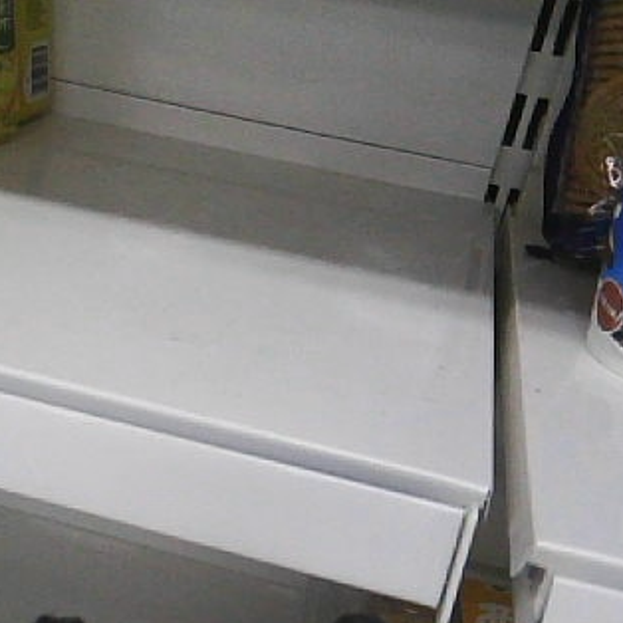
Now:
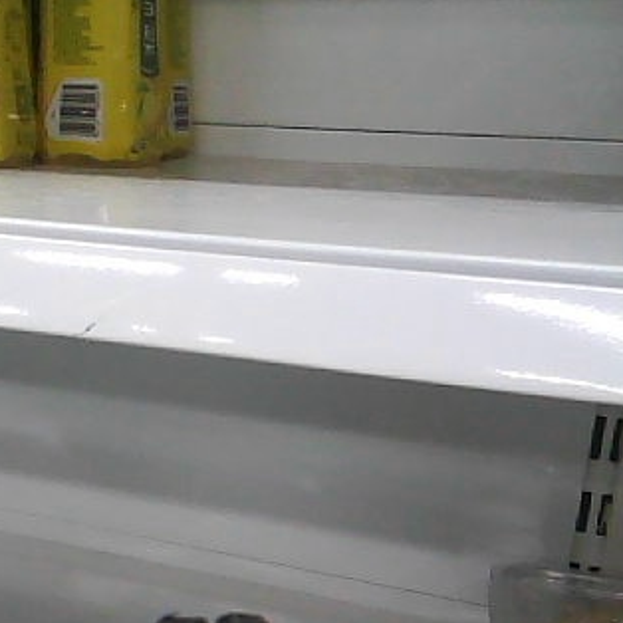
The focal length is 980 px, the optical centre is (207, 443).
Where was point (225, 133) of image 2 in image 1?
[86, 94]
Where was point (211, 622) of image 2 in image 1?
[50, 577]
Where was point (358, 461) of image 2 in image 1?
hidden
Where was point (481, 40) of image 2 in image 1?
[350, 42]
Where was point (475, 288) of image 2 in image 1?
[286, 479]
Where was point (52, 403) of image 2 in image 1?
out of view
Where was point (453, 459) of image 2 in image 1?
hidden
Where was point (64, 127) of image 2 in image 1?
out of view
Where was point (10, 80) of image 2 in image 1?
out of view
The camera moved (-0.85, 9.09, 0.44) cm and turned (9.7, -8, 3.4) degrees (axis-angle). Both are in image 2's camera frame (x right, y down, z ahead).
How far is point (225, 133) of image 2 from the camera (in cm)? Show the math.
In image 1: (86, 94)
Lens distortion: small
Without the rotation = (86, 94) rotated by (-9.7, 8, -3.4) degrees = (211, 277)
Disparity in y = 277 − 133 = 144 px
Pixels from centre = 277 − 443 = -166 px
Depth = (focal length × move down − pixels from centre × move ahead) / disparity = (980 × 9.09 − (-166) × 0.44) / 144 = (8908.2 − (-73.04)) / 144 = 8981.24 / 144 = 62.4 cm
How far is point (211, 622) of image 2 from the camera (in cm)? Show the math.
In image 1: (50, 577)
Lens distortion: small
Without the rotation = (50, 577) rotated by (-9.7, 8, -3.4) degrees = (198, 755)
Disparity in y = 755 − 622 = 133 px
Pixels from centre = 755 − 443 = 312 px
Depth = (focal length × move down − pixels from centre × move ahead) / disparity = (980 × 9.09 − 312 × 0.44) / 133 = (8908.2 − 137.28) / 133 = 8770.92 / 133 = 65.9 cm
